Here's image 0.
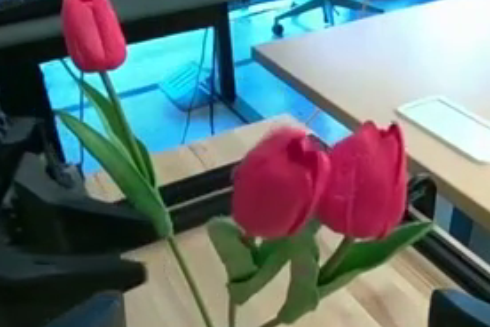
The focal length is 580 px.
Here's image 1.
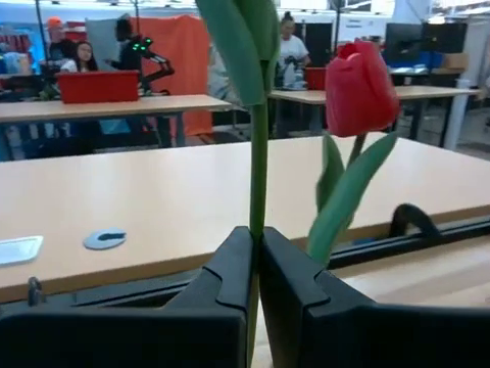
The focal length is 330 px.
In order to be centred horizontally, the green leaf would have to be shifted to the left.
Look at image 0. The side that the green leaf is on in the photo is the right.
